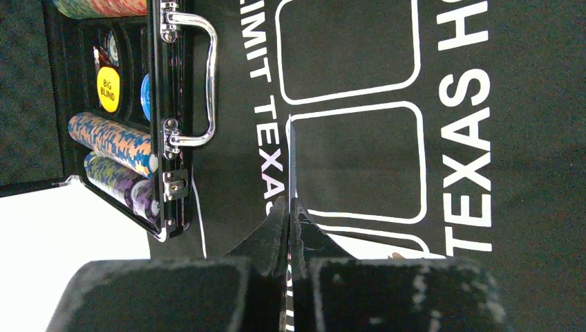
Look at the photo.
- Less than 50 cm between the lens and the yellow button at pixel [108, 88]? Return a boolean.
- True
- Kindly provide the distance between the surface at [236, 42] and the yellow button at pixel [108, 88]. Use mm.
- 194 mm
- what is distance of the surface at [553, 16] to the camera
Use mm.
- 125 mm
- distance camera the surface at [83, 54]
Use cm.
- 34.8 cm
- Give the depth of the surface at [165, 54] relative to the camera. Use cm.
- 23.5 cm
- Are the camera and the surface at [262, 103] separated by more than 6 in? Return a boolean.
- True
